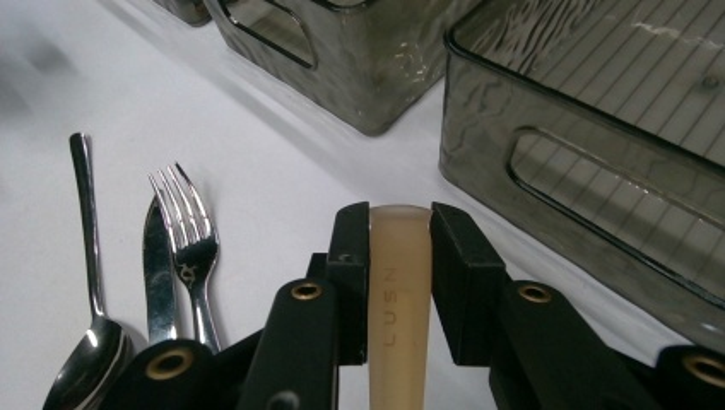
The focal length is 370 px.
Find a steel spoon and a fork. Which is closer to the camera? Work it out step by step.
Steel spoon: at (101, 354), depth ~ 15.2 cm
Fork: at (187, 221), depth ~ 19.7 cm
Depths: 15.2 < 19.7
Answer: steel spoon
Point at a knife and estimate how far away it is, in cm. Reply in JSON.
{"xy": [158, 260], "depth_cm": 18.4}
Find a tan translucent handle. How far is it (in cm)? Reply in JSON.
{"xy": [399, 303], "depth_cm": 8.3}
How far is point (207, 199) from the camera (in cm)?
20.2
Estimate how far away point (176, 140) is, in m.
0.228
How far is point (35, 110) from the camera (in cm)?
26.7
